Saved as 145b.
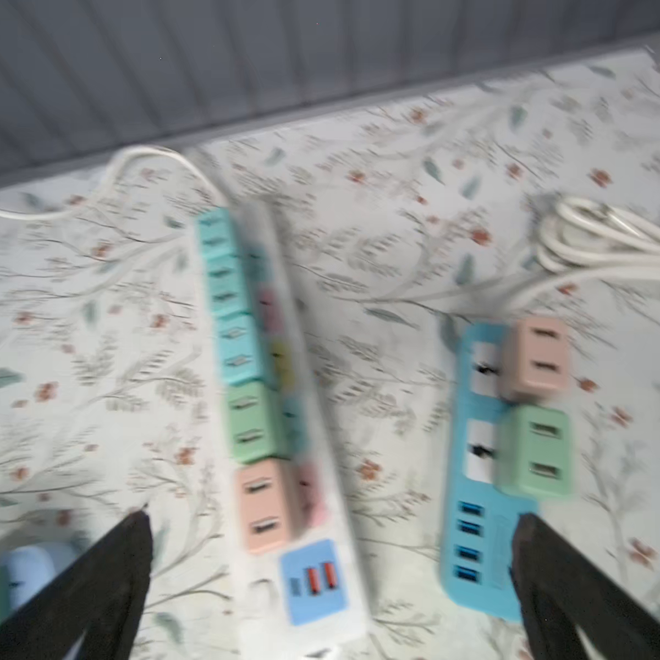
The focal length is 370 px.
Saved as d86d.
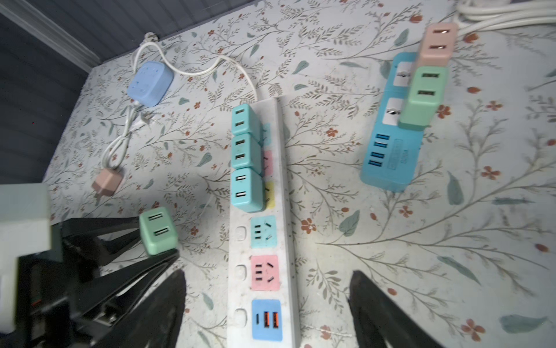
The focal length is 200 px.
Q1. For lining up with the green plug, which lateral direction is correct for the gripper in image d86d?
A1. right

